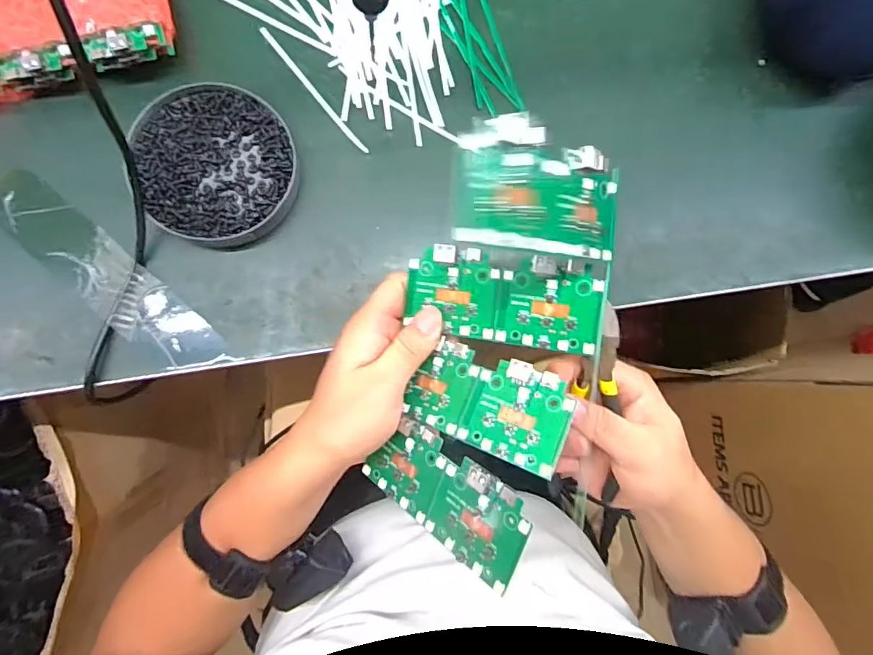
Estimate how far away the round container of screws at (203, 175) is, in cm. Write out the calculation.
Opposite edges: (135, 165), (297, 165)
True span ≈ 11.6 cm
Span in pixels = 297 − 135 = 162 px
Focal length ≈ 480 px
Distance = focal length × true span / span in pixels = 480 × 11.6 / 162 = 34.4 cm
